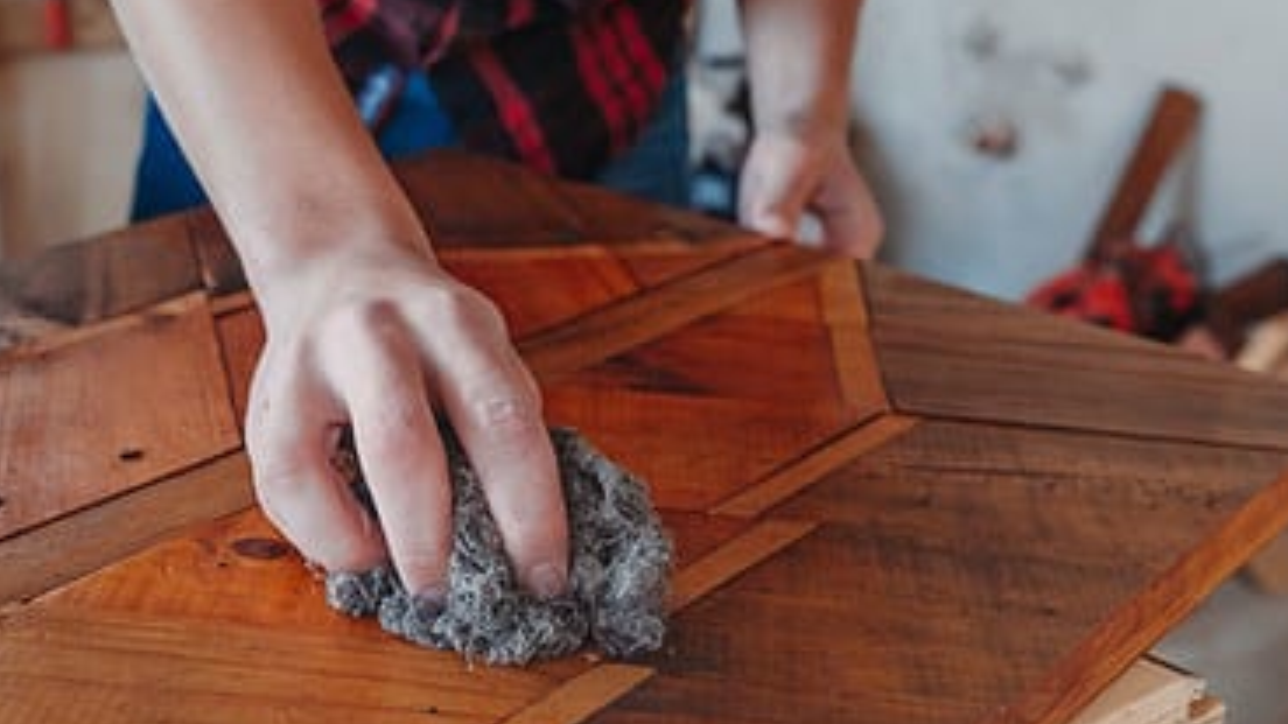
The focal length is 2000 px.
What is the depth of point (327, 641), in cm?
62.3
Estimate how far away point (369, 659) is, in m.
0.62
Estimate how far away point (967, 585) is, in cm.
65.7
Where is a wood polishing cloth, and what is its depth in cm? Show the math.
Pixel: (509, 606)
Edge pixels: (337, 610), (670, 543)
Size in the image = √((670 - 337)² + (610 - 543)²) = 340 px
True size ≈ 10.5 cm
Depth = focal length · true size / size in the image = 2000 · 10.5 / 340 = 61.8 cm
